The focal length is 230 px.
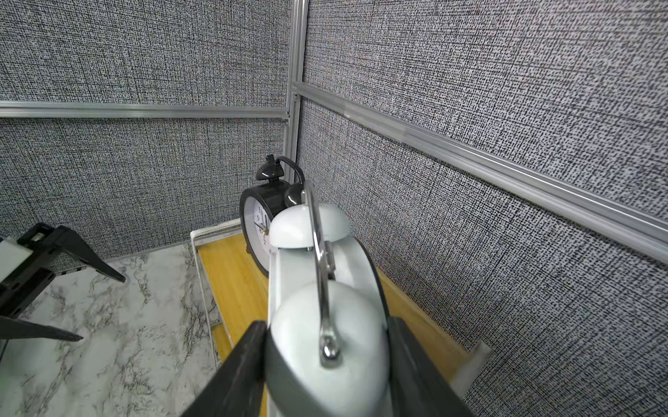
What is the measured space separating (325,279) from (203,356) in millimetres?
584

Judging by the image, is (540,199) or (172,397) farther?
(172,397)

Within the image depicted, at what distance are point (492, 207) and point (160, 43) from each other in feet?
2.666

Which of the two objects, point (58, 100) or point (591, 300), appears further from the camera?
point (58, 100)

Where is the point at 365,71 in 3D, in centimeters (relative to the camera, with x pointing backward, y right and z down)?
(-56.5, 9.6, -29.6)

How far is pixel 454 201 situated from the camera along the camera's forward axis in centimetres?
44.1

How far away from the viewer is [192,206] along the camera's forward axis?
2.684 ft

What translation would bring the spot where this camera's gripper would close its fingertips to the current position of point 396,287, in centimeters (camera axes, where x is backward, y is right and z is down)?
(-20.9, 9.1, 5.3)

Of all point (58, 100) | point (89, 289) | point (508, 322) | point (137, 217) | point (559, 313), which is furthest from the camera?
point (137, 217)

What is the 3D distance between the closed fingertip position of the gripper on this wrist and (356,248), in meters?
0.045

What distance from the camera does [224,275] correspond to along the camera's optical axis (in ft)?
0.933

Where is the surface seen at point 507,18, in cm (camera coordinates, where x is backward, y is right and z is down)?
(-33.2, 25.9, -24.3)

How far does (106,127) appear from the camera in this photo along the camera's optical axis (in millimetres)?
604

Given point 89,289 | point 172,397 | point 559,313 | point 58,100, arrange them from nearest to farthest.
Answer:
1. point 559,313
2. point 172,397
3. point 58,100
4. point 89,289

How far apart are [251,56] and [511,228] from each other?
761 millimetres

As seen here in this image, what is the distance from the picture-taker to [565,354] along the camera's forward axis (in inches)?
13.36

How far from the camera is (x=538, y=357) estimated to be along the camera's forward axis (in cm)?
36.8

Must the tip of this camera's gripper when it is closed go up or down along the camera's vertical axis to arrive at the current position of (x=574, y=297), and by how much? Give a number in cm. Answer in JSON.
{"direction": "down", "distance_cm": 7.3}

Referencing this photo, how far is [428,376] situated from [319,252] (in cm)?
5.3

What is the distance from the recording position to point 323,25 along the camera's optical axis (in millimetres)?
666

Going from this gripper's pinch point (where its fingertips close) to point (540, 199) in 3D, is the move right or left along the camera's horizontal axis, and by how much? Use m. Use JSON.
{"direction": "right", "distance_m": 0.277}

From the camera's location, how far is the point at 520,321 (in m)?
0.381

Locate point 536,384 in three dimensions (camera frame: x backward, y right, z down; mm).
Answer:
(-376, 340, 275)

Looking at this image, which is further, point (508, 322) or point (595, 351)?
point (508, 322)

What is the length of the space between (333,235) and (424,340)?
203 millimetres

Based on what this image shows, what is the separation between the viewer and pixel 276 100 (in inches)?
31.48

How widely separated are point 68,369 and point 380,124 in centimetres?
77.9
